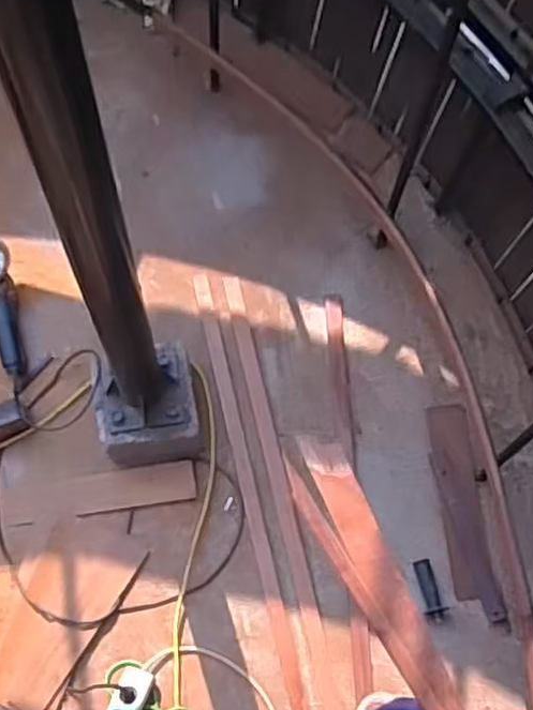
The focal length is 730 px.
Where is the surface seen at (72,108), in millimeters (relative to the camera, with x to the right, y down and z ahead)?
(-197, -229, 803)

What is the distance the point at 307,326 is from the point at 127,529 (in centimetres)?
56.5

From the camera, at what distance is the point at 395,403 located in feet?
5.012

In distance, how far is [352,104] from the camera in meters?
1.795

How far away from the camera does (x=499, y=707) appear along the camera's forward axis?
1.268m

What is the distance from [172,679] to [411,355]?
0.815m

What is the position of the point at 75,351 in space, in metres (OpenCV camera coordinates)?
(-0.397, 0.006, 1.528)

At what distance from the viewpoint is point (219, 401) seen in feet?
4.968

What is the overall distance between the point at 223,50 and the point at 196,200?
32.6 centimetres

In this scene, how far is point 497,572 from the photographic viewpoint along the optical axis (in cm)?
138.6

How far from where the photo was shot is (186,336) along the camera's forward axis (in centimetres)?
157.6

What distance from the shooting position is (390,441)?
1.500 metres

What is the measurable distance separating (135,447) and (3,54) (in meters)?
0.816

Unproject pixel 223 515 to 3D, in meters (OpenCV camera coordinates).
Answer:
(-0.086, 0.325, 1.420)

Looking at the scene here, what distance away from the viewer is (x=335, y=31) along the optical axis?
1.809 m

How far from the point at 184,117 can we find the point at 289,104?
0.229 meters

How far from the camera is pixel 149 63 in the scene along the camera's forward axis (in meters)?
1.841
